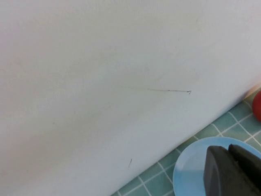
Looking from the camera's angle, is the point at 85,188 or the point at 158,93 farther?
the point at 85,188

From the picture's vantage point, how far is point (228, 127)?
0.539m

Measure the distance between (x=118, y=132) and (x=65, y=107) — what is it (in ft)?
0.361

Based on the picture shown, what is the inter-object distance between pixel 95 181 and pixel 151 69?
222mm

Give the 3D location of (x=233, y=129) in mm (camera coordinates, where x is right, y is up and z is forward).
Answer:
(218, -61, 535)

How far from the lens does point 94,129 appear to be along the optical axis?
269 millimetres

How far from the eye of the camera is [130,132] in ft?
1.075

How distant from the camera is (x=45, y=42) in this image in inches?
6.05

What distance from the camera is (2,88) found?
16.0 cm

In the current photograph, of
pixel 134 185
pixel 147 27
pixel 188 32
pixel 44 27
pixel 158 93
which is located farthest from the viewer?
pixel 134 185

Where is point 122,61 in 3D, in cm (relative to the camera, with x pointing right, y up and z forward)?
(-0.7, 3.3, 21.1)

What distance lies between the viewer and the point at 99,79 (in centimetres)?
21.0

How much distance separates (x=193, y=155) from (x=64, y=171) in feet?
0.998

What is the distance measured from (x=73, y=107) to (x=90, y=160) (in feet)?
0.412

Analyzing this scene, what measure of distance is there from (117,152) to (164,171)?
0.200 meters

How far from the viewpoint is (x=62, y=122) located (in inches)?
8.80

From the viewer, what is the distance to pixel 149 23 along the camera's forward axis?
0.196 m

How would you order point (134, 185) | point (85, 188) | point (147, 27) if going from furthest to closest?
point (134, 185) → point (85, 188) → point (147, 27)

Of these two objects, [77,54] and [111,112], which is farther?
[111,112]

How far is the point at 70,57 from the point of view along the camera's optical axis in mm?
174

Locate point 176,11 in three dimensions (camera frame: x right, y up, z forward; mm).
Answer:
(37, 73, 206)

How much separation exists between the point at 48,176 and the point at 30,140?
0.087 metres

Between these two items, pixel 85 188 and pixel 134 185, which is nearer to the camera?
pixel 85 188
